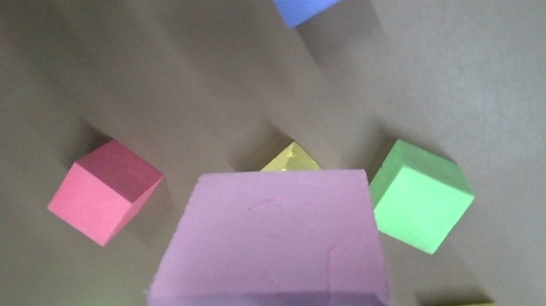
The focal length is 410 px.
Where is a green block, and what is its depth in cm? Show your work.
Location: (422, 191)
Opposite edges: (375, 176), (460, 218)
Apparent span = sqrt((460 - 375)^2 + (218 - 176)^2) = 95 px
Real span: about 7.5 cm
Depth = focal length * real span / apparent span = 410 * 7.5 / 95 = 32.4 cm
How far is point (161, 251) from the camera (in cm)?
42.8
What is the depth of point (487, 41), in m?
0.31
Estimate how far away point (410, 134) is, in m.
0.35
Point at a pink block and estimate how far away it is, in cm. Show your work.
Location: (108, 186)
Opposite edges: (77, 228), (131, 151)
Apparent span = sqrt((131 - 77)^2 + (228 - 151)^2) = 94 px
Real span: about 8.2 cm
Depth = focal length * real span / apparent span = 410 * 8.2 / 94 = 35.8 cm
